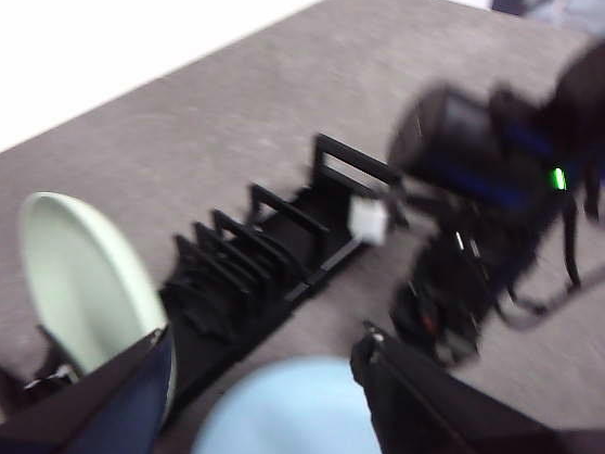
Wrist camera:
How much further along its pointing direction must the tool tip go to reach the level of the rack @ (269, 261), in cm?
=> Close to 30.1 cm.
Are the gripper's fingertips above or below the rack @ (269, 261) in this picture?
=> The gripper's fingertips appear below the rack @ (269, 261) in the picture.
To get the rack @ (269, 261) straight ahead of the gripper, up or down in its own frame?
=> Go down.
